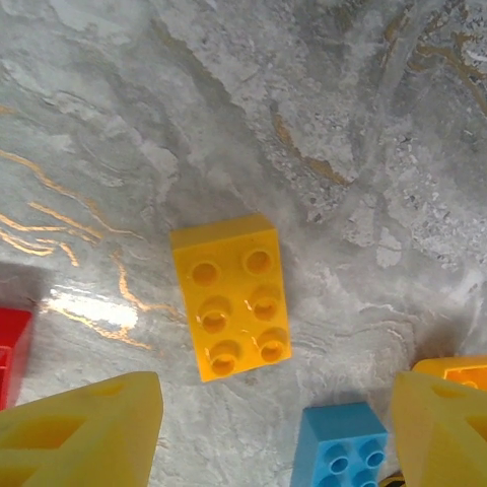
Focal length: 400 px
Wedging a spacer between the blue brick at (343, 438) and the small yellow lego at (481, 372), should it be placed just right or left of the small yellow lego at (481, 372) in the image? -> left
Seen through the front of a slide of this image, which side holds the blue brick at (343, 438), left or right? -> right
